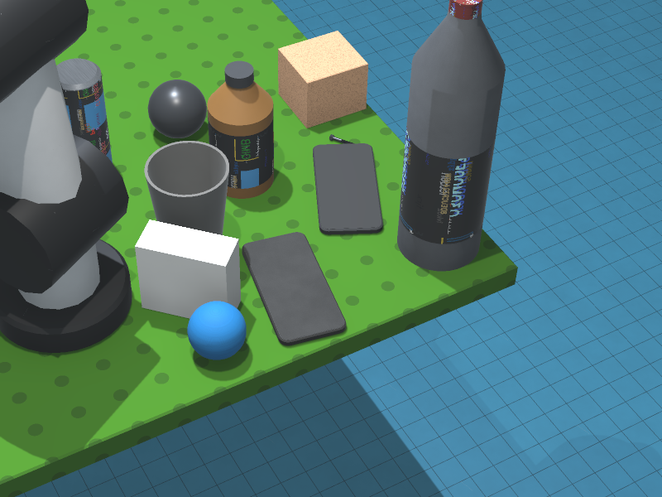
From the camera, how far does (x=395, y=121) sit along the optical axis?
2.788m

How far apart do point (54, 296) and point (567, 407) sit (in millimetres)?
1229

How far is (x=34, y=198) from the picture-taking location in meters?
1.162

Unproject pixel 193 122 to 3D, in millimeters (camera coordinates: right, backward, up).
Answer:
(-155, -1464, 142)

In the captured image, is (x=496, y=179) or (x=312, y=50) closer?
(x=312, y=50)

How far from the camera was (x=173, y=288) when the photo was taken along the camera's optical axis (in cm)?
127.8

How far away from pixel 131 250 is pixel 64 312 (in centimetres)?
13.4

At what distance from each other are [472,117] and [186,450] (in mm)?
1122

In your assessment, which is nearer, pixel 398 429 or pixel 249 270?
pixel 249 270

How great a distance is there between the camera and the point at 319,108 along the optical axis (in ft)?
4.941

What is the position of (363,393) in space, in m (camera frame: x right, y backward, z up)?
(0.057, -2.264, -0.251)

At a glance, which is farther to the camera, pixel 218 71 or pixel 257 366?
pixel 218 71

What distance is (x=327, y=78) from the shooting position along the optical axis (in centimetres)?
148.0

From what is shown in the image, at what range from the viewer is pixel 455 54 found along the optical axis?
3.887 feet

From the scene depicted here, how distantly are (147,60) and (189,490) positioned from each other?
0.806 m

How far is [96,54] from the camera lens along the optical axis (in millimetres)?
1608

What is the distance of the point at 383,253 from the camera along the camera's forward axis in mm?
1376
